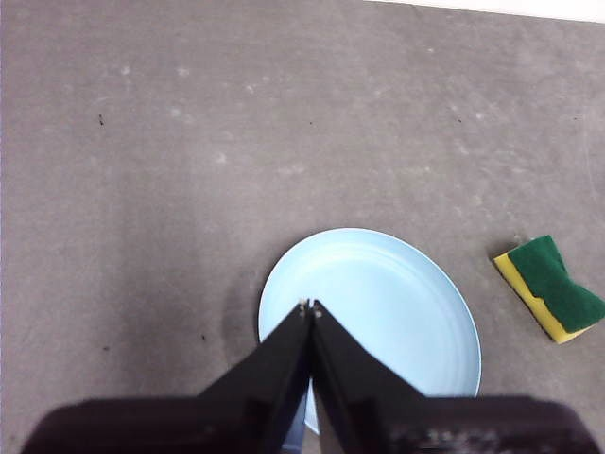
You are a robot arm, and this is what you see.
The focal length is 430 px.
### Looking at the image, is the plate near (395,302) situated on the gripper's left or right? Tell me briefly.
Hmm, right.

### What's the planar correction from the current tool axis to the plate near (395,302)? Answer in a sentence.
Move the gripper 84 mm to the right and 144 mm down.

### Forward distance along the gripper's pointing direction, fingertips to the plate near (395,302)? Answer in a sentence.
The plate near (395,302) is 254 mm ahead.

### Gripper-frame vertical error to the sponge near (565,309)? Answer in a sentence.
You'd move 152 mm down.

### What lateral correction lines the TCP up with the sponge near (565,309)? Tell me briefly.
Just about 251 mm to the right.

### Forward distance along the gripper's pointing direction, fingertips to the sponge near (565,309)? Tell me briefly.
253 mm forward.

